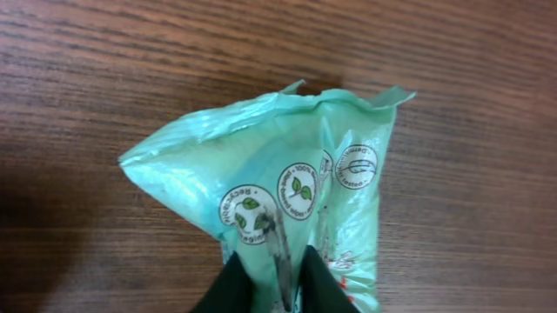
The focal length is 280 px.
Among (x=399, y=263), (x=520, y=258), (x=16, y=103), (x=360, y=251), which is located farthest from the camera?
(x=520, y=258)

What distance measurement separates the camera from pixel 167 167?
0.272 ft

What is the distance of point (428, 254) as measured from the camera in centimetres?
13.8

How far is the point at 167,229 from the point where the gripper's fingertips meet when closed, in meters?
0.041

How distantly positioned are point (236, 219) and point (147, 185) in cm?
2.9

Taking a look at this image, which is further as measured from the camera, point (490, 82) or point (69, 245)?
point (490, 82)

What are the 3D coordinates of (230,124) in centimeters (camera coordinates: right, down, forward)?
(-1.4, -1.0, 8.7)

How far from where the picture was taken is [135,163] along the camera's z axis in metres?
0.085

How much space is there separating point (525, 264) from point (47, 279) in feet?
0.755

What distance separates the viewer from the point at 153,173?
8.3 cm

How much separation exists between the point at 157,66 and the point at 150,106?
0.013 metres

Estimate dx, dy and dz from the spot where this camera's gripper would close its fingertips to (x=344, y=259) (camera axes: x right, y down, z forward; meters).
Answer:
(0.026, 0.004, 0.010)

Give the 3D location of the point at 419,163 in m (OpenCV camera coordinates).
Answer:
(0.063, 0.003, 0.123)

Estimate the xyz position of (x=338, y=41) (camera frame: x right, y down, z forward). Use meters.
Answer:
(0.022, -0.041, 0.100)

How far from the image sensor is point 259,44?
94 mm

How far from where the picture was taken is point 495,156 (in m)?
0.133

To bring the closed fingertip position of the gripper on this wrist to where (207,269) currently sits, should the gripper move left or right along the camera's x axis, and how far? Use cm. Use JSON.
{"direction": "left", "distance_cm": 2.7}

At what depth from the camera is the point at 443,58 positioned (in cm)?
11.3

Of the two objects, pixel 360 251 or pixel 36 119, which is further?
pixel 360 251

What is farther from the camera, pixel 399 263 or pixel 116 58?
pixel 399 263

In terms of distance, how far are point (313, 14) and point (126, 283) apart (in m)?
0.118

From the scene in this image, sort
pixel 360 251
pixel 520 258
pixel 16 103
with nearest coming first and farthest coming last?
pixel 16 103 < pixel 360 251 < pixel 520 258

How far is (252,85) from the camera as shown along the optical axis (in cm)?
9.7

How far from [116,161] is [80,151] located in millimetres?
11

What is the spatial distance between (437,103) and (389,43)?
0.034 m

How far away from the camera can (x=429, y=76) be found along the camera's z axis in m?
0.113

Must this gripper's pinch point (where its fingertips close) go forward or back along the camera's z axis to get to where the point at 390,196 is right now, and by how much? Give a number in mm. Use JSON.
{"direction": "forward", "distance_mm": 29}
